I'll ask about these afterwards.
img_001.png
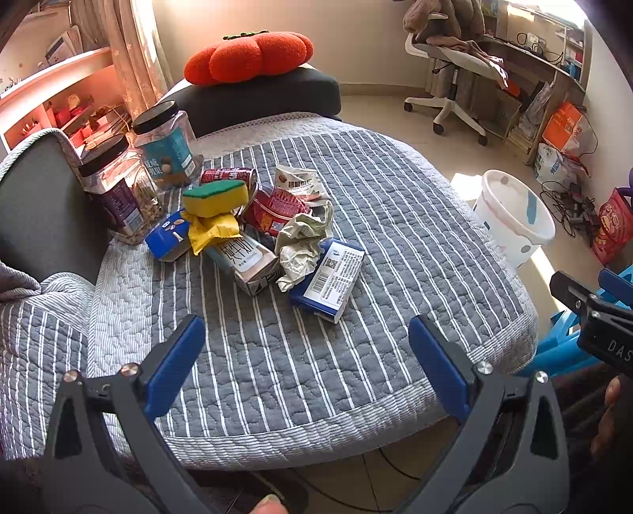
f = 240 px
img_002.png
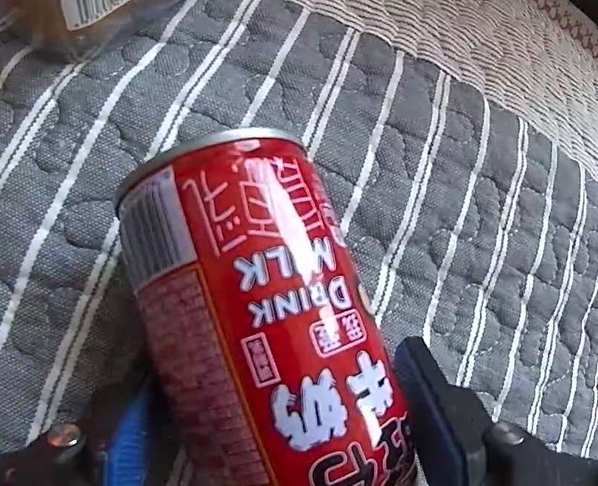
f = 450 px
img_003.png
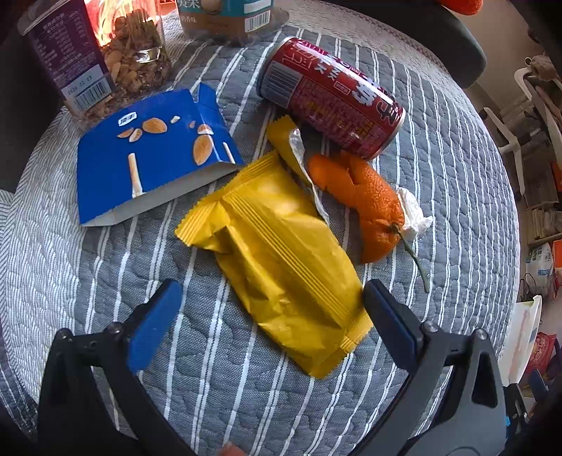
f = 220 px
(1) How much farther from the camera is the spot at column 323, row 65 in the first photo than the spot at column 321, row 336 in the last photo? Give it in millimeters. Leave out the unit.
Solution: 1192
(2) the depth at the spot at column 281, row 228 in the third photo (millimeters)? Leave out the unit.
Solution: 105
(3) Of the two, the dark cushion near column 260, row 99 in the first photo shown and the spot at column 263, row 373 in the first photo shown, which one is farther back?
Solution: dark cushion near column 260, row 99 in the first photo shown
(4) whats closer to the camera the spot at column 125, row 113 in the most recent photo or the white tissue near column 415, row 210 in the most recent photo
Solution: spot at column 125, row 113 in the most recent photo
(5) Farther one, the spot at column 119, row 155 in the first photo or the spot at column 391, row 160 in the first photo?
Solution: spot at column 391, row 160 in the first photo
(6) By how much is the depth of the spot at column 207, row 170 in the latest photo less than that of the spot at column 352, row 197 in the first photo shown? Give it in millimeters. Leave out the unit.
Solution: 265
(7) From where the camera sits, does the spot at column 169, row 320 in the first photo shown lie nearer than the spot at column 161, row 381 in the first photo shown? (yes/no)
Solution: no
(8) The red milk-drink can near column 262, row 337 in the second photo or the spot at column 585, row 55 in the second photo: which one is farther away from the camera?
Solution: spot at column 585, row 55 in the second photo
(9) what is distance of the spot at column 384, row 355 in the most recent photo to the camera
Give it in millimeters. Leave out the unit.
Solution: 114
